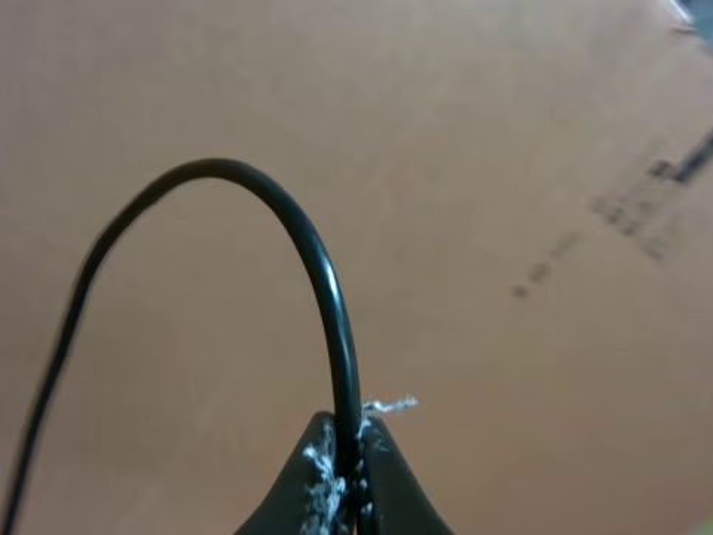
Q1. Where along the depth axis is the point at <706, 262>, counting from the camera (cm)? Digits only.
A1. 46.2

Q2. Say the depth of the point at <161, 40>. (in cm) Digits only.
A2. 28.7

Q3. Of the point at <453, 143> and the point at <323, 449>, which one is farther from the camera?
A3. point at <453, 143>

